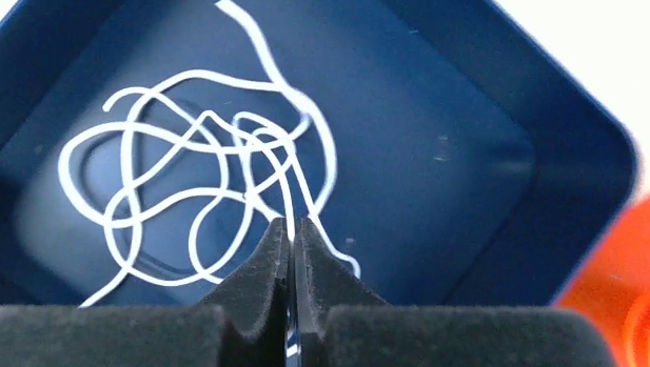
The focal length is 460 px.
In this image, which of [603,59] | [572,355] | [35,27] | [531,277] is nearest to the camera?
[572,355]

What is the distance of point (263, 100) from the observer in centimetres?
18.7

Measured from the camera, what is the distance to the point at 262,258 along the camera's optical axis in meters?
0.105

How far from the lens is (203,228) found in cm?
18.6

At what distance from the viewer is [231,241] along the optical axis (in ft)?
0.617

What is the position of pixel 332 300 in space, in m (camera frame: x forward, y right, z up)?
(0.082, 0.001, -0.021)

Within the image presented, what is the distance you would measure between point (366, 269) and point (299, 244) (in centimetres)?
9.0

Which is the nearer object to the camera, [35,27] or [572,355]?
[572,355]

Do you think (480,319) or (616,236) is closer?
(480,319)

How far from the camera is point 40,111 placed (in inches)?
6.67

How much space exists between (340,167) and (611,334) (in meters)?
0.119

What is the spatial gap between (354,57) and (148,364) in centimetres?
17.6

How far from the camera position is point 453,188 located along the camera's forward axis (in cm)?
20.6

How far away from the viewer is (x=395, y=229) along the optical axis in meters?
0.202

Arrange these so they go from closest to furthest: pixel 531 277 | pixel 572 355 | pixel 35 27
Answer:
1. pixel 572 355
2. pixel 35 27
3. pixel 531 277

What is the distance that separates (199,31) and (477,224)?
0.478 feet

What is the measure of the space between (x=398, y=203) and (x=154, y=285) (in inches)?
4.27

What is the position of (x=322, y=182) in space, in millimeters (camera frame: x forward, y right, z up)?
(194, -1, 0)

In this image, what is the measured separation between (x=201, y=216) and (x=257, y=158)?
33 mm

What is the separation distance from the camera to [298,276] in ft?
0.315

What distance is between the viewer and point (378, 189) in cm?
20.0

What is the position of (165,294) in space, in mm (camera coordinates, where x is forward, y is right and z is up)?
(184, -65, -46)

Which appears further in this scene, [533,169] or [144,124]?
[533,169]
